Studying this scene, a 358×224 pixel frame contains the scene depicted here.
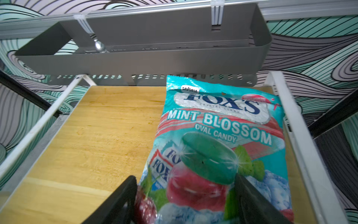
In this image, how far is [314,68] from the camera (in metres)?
0.309

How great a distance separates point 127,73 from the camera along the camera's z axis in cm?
19.4

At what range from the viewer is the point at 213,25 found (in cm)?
23.9

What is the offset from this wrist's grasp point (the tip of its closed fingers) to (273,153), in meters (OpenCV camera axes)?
(0.069, -0.020, 0.002)

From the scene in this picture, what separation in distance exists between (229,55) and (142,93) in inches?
5.21

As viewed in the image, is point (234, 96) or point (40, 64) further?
point (40, 64)

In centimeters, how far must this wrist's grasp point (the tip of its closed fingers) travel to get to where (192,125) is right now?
4.1

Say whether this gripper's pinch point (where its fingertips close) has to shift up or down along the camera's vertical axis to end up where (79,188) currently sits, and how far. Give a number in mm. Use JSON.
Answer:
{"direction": "down", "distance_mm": 25}

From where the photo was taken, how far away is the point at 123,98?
19.4 centimetres

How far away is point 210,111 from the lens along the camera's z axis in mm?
117

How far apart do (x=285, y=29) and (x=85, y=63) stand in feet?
1.225

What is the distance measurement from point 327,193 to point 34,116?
1.004 metres

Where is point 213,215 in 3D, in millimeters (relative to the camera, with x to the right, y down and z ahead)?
(16, 54, 69)

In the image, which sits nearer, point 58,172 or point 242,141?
point 242,141

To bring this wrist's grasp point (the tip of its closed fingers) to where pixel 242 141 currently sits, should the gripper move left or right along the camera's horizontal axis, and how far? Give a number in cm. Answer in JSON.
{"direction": "right", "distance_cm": 4.7}

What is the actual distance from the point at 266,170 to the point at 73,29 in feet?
1.377

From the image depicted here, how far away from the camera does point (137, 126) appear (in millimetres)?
163

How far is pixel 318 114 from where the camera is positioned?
42.5 centimetres

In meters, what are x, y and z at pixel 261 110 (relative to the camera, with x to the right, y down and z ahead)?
(0.074, 0.001, 0.119)

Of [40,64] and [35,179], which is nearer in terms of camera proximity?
[35,179]

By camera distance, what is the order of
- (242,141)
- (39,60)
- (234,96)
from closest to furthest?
(242,141), (234,96), (39,60)

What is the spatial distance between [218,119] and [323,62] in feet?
1.205

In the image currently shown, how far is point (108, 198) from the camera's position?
6.9 cm

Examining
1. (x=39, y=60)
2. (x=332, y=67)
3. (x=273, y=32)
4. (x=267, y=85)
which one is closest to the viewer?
(x=267, y=85)

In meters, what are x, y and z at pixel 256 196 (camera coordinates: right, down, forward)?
(0.036, 0.040, 0.062)

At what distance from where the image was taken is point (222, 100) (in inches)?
4.97

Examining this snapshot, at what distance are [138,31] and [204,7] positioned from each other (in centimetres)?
14.2
